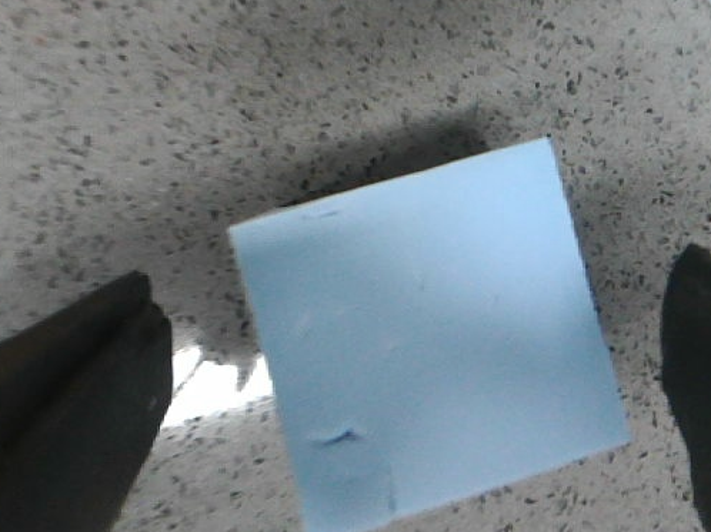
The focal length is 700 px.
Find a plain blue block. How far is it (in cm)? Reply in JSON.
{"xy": [433, 347], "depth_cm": 12.6}
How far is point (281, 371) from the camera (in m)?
0.123
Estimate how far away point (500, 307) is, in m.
0.128
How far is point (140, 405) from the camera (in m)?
0.089
